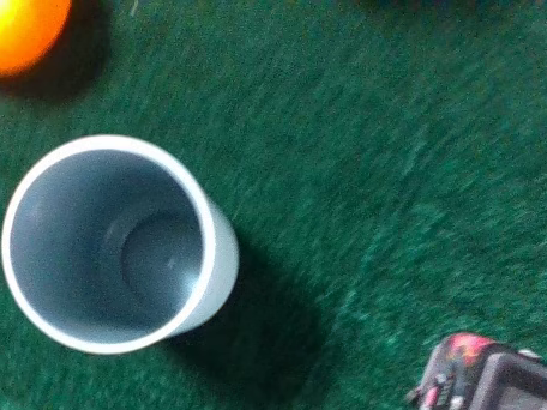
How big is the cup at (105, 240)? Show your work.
Physical span ≈ 7.4 cm
Endpoints: (40, 159), (178, 332)
Span in the image = sqrt((178 - 40)^2 + (332 - 159)^2) = 221 px
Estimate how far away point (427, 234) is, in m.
0.34
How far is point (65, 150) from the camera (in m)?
0.24
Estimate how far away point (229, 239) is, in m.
0.30
